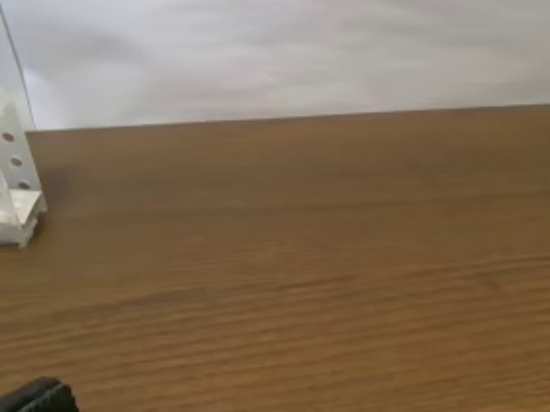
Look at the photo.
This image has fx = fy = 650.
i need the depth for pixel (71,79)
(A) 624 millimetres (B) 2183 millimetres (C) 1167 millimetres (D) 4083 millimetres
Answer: (A)
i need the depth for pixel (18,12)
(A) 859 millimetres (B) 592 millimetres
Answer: (B)
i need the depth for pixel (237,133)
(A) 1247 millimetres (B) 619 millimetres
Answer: (B)
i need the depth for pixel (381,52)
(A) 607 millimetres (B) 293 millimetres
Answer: (A)
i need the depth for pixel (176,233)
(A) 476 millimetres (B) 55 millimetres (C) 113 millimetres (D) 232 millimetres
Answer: (A)
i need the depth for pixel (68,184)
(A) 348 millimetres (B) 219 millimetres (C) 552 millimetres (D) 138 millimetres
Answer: (C)
